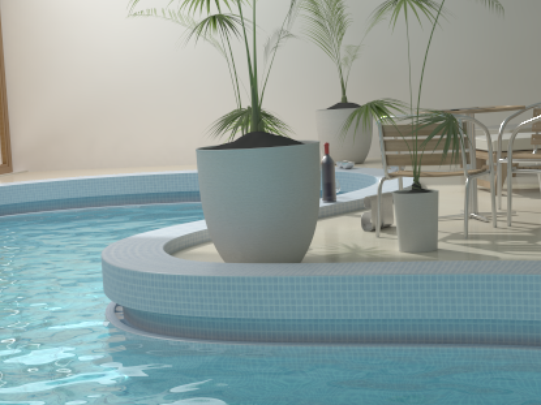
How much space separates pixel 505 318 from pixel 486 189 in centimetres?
460

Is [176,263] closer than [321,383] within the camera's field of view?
No

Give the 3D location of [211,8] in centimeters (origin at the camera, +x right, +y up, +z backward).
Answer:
(-75, 248, -1475)

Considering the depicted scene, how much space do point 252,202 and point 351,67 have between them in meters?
8.71

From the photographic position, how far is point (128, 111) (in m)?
15.2

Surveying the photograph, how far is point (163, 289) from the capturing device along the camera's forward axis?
5632 millimetres

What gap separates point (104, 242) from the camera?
9.57m

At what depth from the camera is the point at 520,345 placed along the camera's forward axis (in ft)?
17.0

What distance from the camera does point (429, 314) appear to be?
523 centimetres

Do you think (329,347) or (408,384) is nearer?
(408,384)

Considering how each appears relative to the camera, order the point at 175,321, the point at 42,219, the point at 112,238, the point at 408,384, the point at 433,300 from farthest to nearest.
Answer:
1. the point at 42,219
2. the point at 112,238
3. the point at 175,321
4. the point at 433,300
5. the point at 408,384

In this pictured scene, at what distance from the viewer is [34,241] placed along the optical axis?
32.5 ft

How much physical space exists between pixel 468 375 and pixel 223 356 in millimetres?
1137

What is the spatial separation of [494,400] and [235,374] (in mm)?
1123

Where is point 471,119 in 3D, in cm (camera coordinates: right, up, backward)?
(116, 48, -686)

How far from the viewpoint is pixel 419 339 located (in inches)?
211

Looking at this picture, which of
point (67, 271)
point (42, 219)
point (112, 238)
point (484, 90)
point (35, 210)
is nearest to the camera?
point (67, 271)

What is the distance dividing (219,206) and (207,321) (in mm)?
655

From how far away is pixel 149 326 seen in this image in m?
5.90

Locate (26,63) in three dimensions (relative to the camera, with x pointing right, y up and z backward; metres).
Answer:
(-3.31, 1.90, -15.51)

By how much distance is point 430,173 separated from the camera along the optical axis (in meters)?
7.19

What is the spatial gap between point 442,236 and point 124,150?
8.85 metres

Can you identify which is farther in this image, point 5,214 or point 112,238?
point 5,214
